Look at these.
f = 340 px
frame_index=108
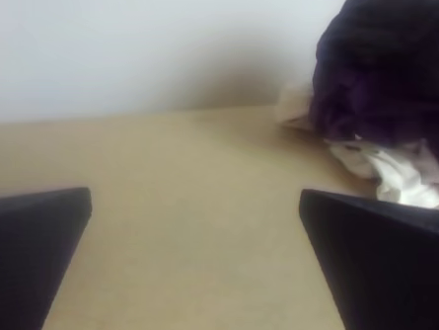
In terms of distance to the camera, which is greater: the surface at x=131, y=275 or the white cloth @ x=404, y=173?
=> The white cloth @ x=404, y=173
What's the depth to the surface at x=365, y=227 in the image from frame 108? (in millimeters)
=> 75mm
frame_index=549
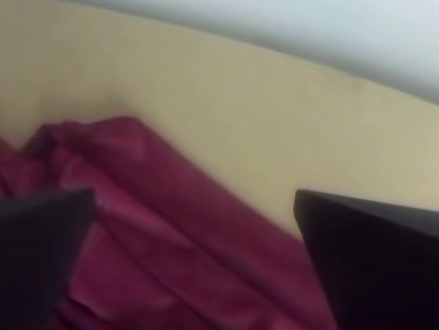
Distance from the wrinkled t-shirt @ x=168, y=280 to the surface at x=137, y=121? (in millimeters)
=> 122mm
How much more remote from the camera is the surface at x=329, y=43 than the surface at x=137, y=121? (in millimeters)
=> 160mm
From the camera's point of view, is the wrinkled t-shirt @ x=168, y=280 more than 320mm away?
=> No
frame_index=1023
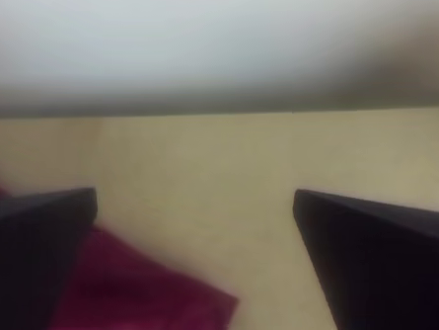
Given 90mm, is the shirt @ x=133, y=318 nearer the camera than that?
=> No
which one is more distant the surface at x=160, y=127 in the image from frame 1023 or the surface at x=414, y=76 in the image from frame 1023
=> The surface at x=414, y=76 in the image from frame 1023
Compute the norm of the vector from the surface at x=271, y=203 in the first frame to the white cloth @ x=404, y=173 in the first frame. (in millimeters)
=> 140mm
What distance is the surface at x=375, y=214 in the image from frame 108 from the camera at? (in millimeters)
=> 71mm
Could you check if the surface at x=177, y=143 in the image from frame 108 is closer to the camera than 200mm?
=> No
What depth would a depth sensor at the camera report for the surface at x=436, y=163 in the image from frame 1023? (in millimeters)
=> 202mm
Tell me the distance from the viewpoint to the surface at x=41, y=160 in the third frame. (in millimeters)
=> 239mm
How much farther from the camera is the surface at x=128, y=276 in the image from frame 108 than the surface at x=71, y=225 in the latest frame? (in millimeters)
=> 172mm
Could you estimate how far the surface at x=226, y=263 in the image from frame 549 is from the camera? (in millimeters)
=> 189mm
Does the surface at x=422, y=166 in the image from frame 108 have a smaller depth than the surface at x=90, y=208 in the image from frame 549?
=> No
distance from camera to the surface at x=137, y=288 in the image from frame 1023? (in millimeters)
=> 157mm
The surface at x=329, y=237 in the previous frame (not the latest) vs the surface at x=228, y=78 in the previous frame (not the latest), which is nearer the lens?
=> The surface at x=329, y=237 in the previous frame (not the latest)
